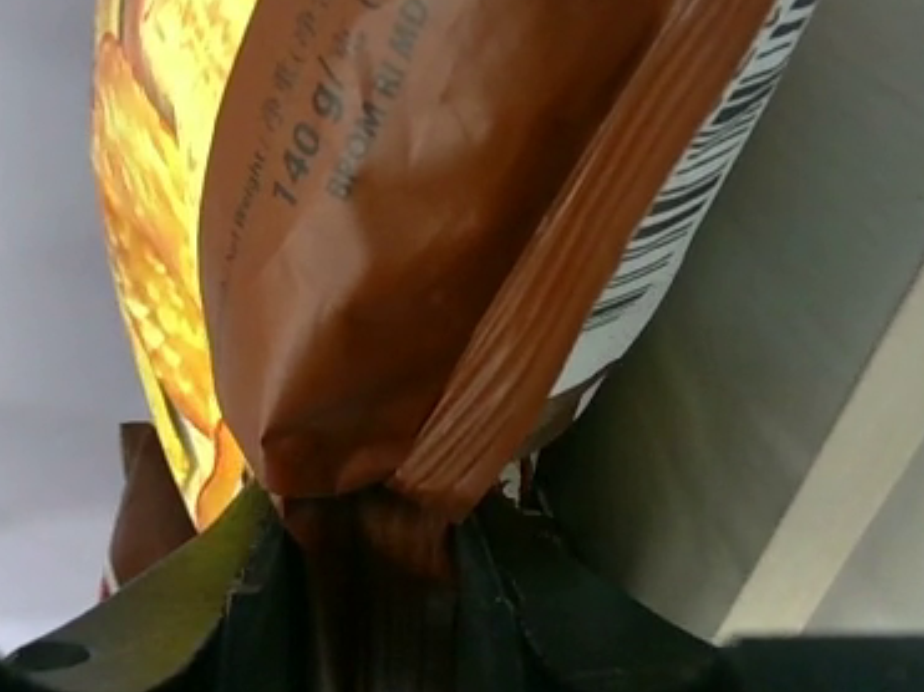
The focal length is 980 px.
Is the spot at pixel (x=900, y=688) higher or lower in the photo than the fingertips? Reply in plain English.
The spot at pixel (x=900, y=688) is lower in the photo.
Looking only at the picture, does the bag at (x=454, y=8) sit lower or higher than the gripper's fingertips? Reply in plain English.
In the picture, the bag at (x=454, y=8) appears higher than the gripper's fingertips.
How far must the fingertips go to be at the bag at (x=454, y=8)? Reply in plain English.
The bag is located 8.5 centimetres from the end effector's fingertips.
